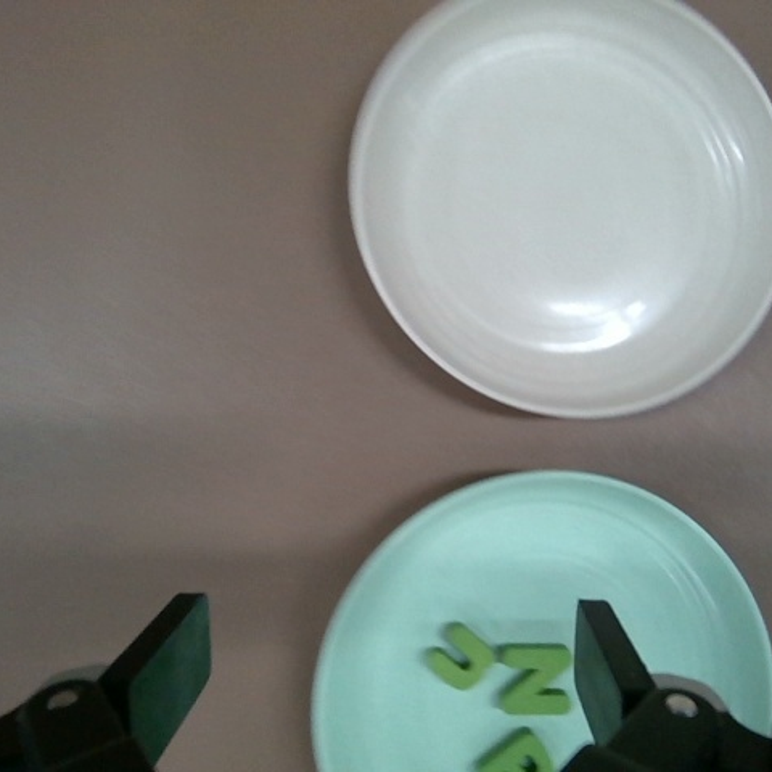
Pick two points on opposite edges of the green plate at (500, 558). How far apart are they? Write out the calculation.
True size: about 18.5 cm
Edge pixels: (329, 627), (759, 612)
Size in the image = sqrt((759 - 329)^2 + (627 - 612)^2) = 430 px
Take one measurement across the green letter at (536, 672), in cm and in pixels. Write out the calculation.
True size: about 3.1 cm
Edge pixels: (536, 645), (536, 714)
Size in the image = 714 - 645 = 69 px
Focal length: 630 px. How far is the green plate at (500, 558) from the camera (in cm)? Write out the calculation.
Depth = focal length * true size / size in the image = 630 * 18.5 / 430 = 27.1 cm
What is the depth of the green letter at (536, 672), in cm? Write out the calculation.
Depth = focal length * true size / size in the image = 630 * 3.1 / 69 = 28.3 cm
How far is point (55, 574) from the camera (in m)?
0.269
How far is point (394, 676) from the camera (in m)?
0.273
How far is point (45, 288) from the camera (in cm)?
27.4
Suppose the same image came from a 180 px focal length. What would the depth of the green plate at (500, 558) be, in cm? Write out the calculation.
Depth = focal length * true size / size in the image = 180 * 18.5 / 430 = 7.7 cm
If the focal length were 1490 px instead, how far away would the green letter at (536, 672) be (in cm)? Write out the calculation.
Depth = focal length * true size / size in the image = 1490 * 3.1 / 69 = 66.9 cm
